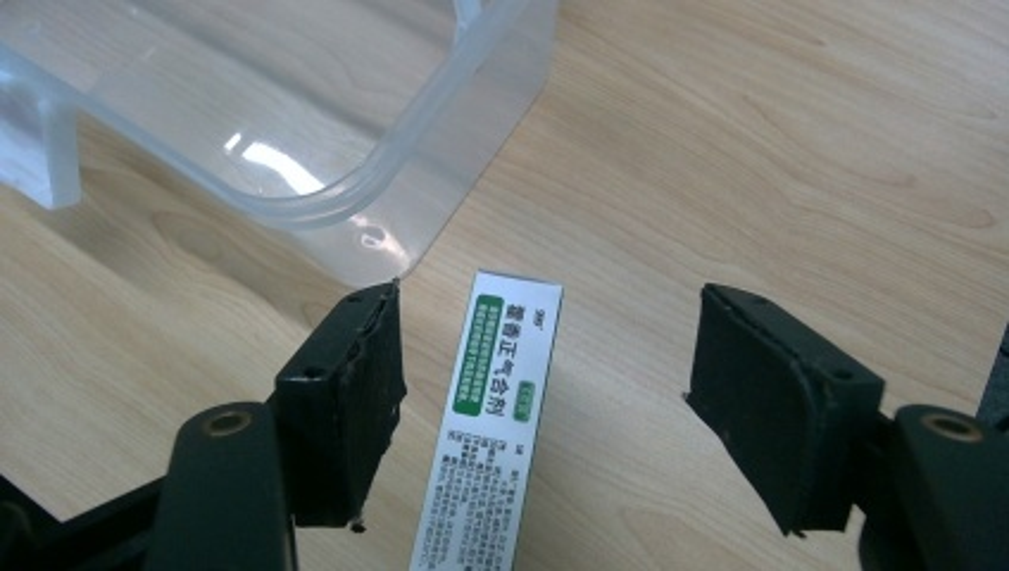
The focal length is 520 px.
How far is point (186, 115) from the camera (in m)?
0.286
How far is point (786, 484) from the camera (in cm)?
7.3
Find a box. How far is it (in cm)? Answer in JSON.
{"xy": [472, 517], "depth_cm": 13.9}
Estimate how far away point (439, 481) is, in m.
0.143
